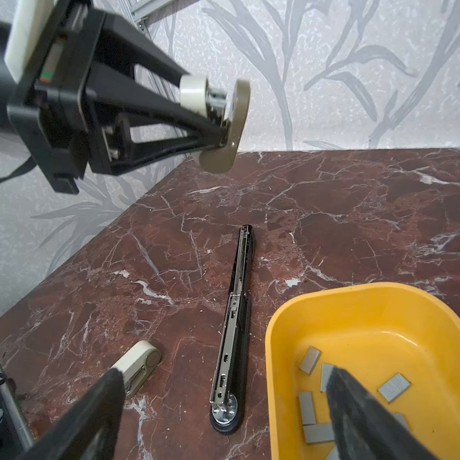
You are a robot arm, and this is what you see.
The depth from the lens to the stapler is 334 millimeters.
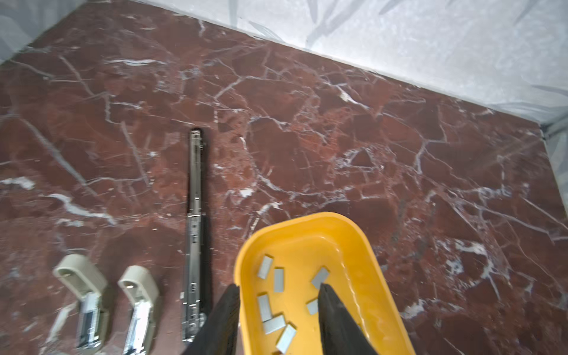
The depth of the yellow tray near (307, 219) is 251 millimeters.
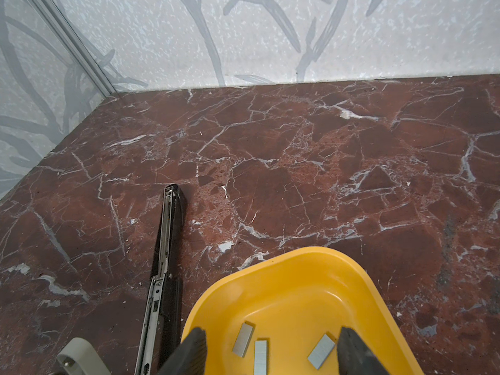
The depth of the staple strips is 243 millimeters.
